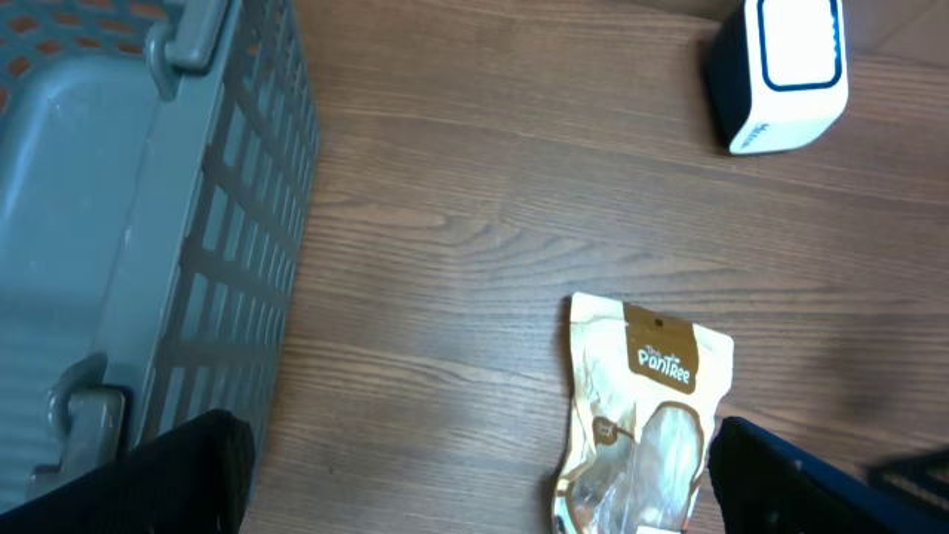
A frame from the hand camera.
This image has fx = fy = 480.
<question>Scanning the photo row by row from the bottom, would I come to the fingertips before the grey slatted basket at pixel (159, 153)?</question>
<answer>yes</answer>
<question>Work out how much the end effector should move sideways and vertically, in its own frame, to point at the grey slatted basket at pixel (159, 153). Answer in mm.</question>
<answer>104 left and 37 up</answer>
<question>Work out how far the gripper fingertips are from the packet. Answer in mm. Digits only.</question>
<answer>314</answer>
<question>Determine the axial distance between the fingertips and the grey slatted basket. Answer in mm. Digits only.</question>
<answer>86</answer>
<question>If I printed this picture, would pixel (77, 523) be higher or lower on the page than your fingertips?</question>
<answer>lower</answer>
